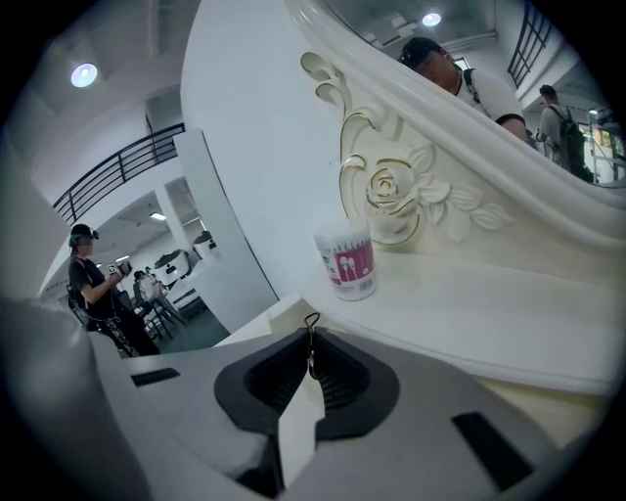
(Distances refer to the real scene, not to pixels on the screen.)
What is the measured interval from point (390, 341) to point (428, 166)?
6.85 inches

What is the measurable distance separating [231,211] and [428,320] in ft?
4.552

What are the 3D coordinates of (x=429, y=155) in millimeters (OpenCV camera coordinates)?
(119, -99, 112)

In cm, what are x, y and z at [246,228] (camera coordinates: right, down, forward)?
(-50.2, -17.2, 104.5)

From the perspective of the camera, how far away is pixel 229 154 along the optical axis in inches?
24.91

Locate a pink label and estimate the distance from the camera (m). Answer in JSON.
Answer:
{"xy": [347, 263], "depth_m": 0.134}

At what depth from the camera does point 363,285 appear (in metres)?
0.143

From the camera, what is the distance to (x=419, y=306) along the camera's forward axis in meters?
0.116

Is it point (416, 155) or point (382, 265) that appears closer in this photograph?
point (416, 155)

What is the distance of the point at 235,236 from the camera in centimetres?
119.7

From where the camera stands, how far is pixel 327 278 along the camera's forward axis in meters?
0.212

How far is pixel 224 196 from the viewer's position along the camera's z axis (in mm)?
1103

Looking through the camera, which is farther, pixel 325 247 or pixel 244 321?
pixel 244 321

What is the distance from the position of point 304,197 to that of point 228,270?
1.147 m

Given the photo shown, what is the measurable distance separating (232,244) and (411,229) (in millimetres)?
1318

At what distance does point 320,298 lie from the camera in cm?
17.9

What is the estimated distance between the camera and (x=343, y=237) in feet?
0.413

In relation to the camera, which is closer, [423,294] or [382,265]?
[423,294]
